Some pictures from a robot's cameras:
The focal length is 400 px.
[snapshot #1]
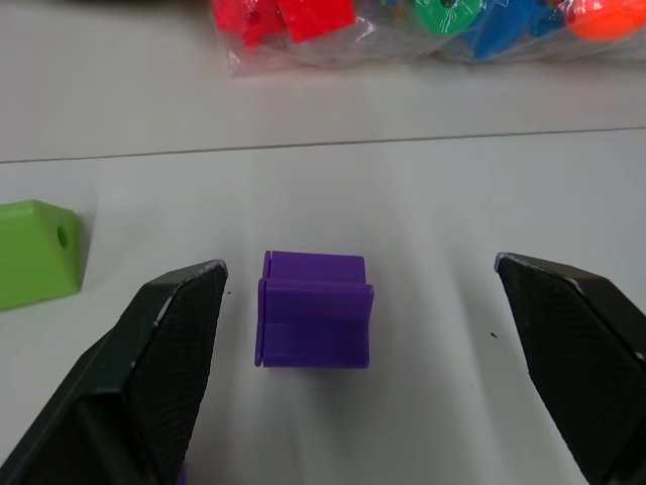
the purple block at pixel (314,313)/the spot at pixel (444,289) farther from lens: the spot at pixel (444,289)
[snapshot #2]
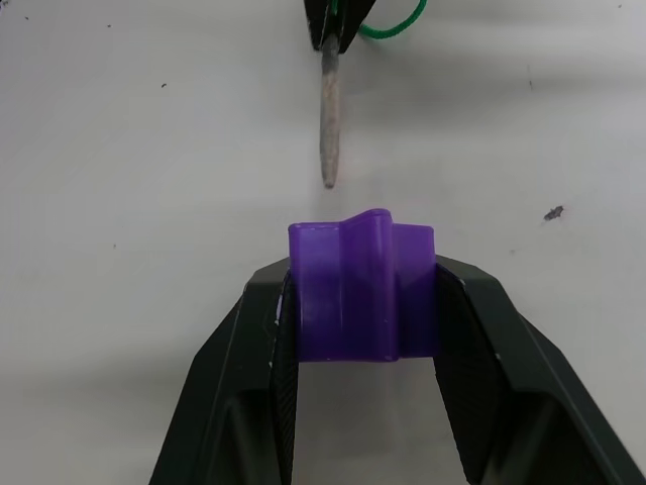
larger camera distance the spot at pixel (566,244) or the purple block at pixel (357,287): the spot at pixel (566,244)
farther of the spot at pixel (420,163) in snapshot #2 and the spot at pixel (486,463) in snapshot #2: the spot at pixel (420,163) in snapshot #2
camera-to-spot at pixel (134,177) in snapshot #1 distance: 16.0 cm
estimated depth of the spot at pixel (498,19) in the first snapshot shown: 21.1 cm
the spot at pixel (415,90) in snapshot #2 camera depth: 13.2 cm
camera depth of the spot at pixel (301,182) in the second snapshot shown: 11.7 cm
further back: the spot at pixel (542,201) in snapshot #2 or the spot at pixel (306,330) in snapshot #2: the spot at pixel (542,201) in snapshot #2
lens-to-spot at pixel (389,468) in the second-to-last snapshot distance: 11.1 cm
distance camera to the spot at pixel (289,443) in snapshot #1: 11.2 cm
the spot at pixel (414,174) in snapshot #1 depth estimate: 17.8 cm
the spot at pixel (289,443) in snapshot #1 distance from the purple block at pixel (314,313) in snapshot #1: 3.7 cm
